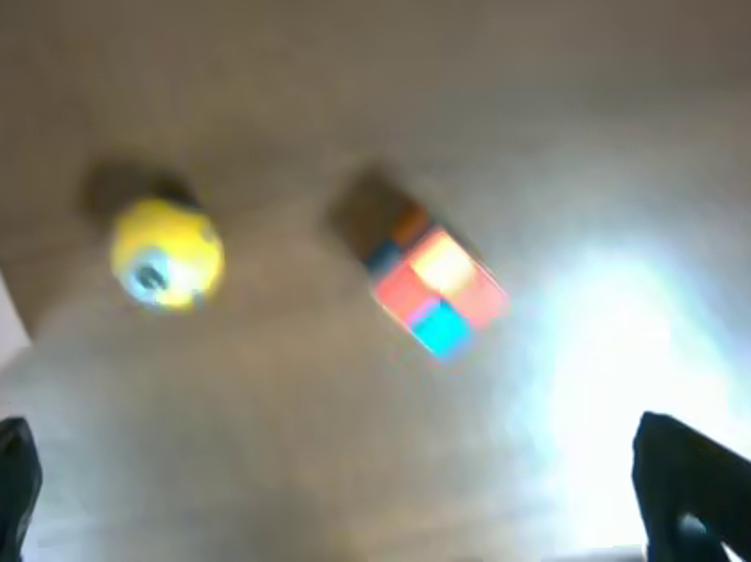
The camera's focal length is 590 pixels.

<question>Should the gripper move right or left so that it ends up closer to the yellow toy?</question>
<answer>Left</answer>
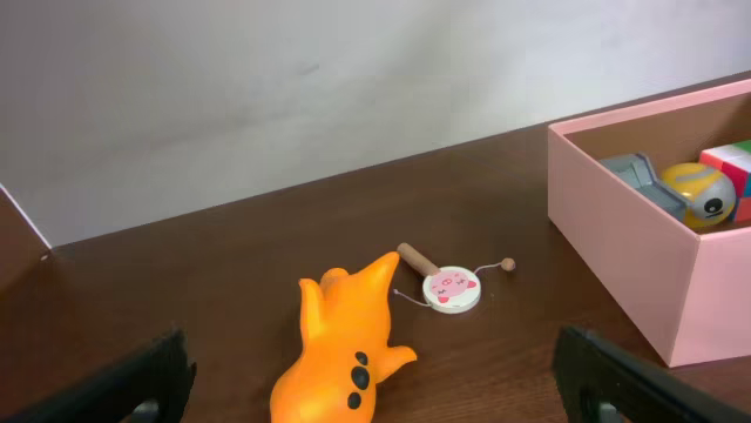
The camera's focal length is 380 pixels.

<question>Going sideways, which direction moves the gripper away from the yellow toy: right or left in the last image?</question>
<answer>Left</answer>
